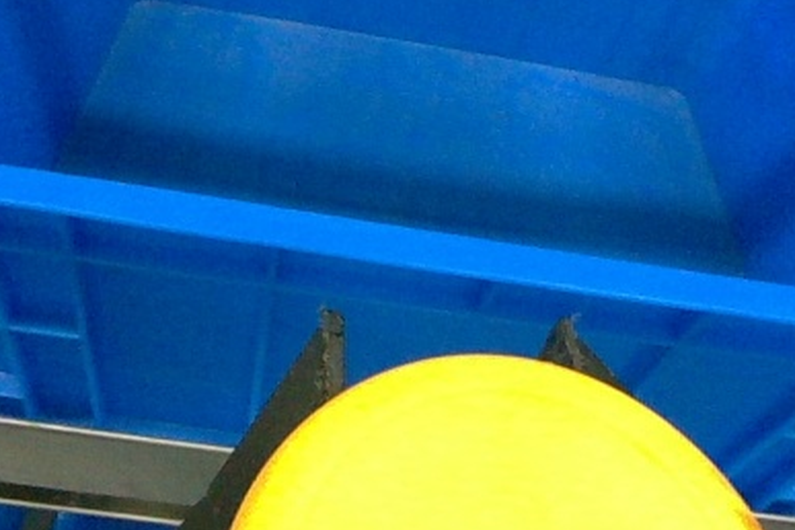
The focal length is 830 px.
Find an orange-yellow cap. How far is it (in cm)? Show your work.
Position in the image: (479, 500)
Edges: (245, 500), (740, 500)
Size in pixels = 740 − 245 = 495 px
Real size ≈ 3.9 cm
Depth = focal length × real size ÷ size in pixels = 830 × 3.9 ÷ 495 = 6.5 cm
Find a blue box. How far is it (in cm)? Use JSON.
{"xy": [255, 54], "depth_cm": 53.6}
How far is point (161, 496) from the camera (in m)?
0.366
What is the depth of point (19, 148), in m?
0.384
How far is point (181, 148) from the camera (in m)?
0.477
